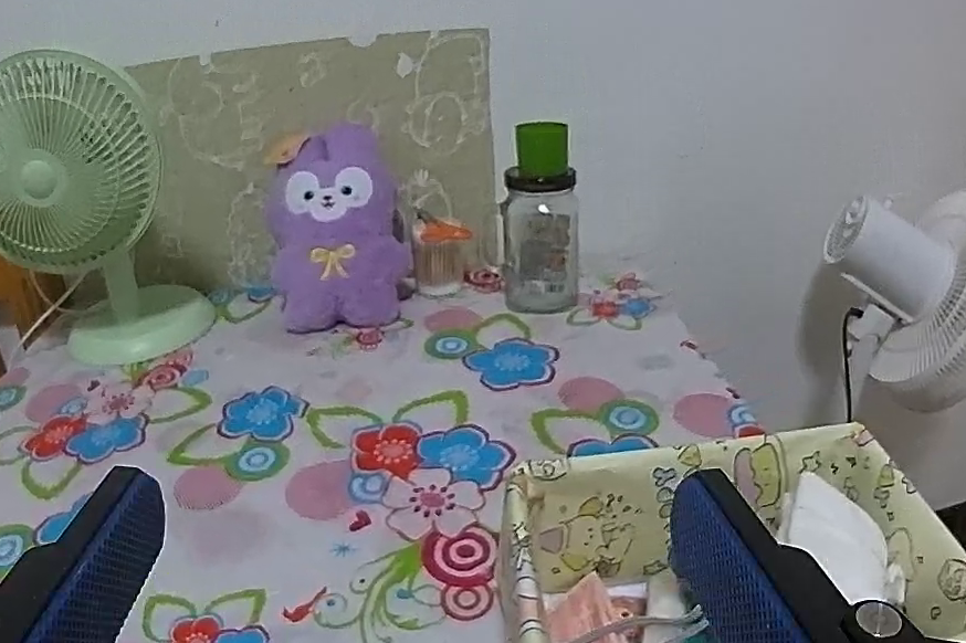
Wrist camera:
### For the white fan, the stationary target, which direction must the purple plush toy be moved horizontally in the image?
Right.

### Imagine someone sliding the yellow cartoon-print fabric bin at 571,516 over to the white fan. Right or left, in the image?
Right.

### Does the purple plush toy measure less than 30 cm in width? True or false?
True.

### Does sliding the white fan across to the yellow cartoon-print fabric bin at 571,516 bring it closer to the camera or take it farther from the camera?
Closer.

